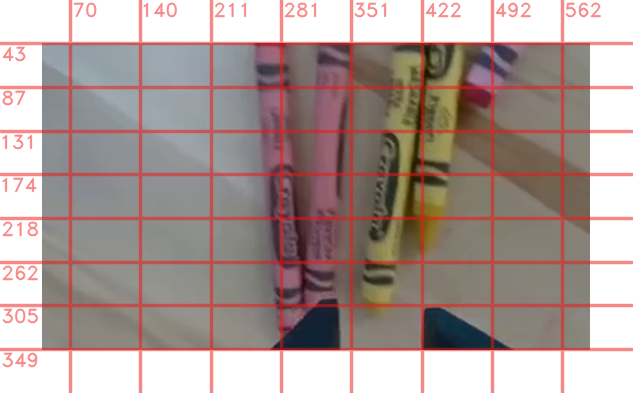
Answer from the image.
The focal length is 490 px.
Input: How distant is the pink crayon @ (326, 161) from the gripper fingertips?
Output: 4.8 cm
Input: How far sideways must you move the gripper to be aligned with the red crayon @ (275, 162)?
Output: 3.0 cm left
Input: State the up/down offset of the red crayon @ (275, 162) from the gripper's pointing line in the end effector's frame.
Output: 2.9 cm up
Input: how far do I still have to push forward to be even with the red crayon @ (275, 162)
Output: 3.6 cm
